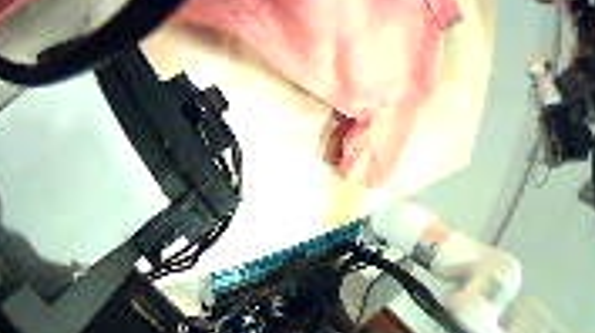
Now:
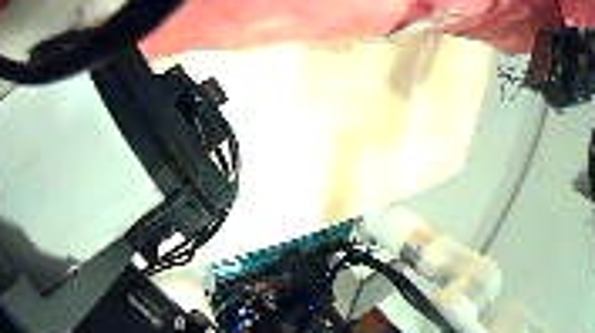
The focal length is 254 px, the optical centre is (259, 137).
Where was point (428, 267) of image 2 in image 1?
[442, 265]
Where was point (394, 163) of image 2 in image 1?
[400, 158]
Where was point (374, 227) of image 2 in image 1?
[382, 227]
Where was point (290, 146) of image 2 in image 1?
[287, 141]
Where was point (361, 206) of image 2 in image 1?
[366, 208]
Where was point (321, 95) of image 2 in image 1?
[317, 85]
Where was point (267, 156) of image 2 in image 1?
[262, 153]
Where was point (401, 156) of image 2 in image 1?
[407, 150]
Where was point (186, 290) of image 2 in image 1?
[188, 298]
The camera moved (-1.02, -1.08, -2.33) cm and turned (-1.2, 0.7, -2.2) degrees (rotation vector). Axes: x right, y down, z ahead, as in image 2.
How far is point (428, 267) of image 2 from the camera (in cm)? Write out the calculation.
Match in image 1: (442, 265)
Lens distortion: too large to triangulate
Depth by eye ~ 38.1 cm
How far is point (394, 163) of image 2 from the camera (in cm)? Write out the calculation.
Match in image 1: (400, 158)
Lens distortion: too large to triangulate
Depth by eye ~ 43.9 cm
